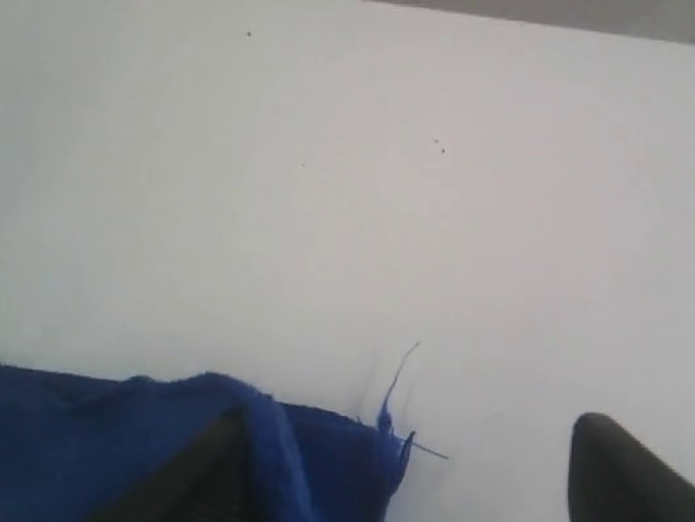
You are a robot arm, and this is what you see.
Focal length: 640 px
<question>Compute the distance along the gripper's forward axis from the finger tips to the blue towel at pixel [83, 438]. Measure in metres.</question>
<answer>about 0.085 m</answer>
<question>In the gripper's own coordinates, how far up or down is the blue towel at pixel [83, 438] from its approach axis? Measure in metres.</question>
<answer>0.051 m down</answer>
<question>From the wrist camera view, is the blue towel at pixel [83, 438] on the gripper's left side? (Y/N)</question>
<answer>Y</answer>
